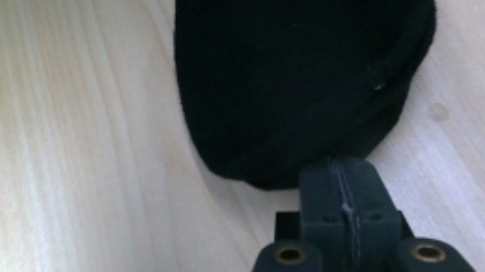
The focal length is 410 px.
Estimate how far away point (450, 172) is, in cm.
11.6
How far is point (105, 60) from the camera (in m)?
0.143
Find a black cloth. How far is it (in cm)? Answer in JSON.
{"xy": [304, 15], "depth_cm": 13.6}
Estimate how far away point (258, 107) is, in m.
0.119
